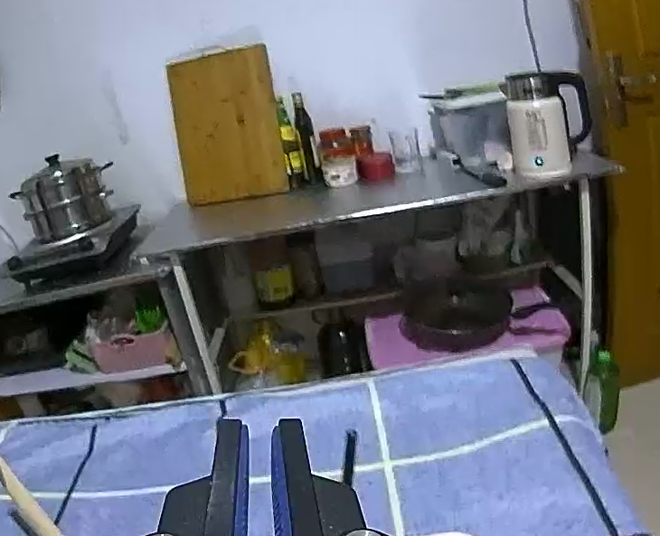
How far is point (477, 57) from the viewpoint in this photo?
5.076 ft

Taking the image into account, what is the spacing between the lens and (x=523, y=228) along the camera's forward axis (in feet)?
5.220

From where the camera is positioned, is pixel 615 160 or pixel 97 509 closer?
pixel 97 509

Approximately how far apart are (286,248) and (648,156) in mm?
1056

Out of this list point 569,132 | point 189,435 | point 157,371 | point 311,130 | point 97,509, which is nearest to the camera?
point 97,509

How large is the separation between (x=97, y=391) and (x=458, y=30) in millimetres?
1462

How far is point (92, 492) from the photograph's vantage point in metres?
0.504

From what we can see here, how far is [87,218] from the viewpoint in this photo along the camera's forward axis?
137.2 centimetres

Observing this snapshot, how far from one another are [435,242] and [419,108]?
1.306ft

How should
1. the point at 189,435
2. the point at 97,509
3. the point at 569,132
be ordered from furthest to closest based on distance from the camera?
the point at 569,132, the point at 189,435, the point at 97,509

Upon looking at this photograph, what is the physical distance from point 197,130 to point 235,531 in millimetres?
1591

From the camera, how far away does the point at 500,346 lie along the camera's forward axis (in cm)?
133.0

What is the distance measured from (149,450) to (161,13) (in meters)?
1.369

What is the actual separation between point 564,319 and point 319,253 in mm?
709

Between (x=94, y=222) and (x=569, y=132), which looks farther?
(x=94, y=222)

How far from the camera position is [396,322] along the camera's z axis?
156.2cm

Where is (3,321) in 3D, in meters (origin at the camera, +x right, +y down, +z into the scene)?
(-0.958, 0.150, 1.437)

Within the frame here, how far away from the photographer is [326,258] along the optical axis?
1597mm

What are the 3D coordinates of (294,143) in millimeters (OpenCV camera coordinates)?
(-97, -357, 1567)

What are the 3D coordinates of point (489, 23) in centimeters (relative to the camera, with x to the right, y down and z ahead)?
(49.6, -72.9, 151.6)

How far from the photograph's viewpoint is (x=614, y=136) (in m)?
1.270

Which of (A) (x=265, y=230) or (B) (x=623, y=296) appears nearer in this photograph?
(A) (x=265, y=230)

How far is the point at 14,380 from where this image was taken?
1380 millimetres
